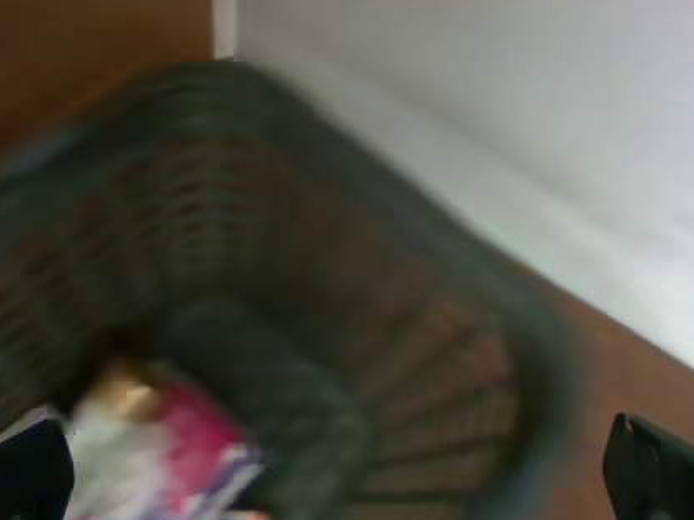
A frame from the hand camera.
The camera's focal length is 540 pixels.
The distance from the camera to the spot at 419,20 is 48.7 cm.
Subtracting the depth of the spot at 65,287 from that of the spot at 347,305 gives 6.4 cm.
Straight-line distance, the spot at 347,305 to the spot at 49,172: 22.3 cm.
The vector from the spot at 533,164 to the spot at 404,442 has a length of 29.9 cm.
The vector from the spot at 568,60 to the spot at 419,20 has a length of 13.5 cm.
Measured from the camera, the closer of the spot at 533,164 and the spot at 49,172 is the spot at 49,172.
From where the picture was taken, the spot at 568,60 is about 44.3 cm away.
The z-distance from the camera to the spot at 404,442 is 43.0 cm.
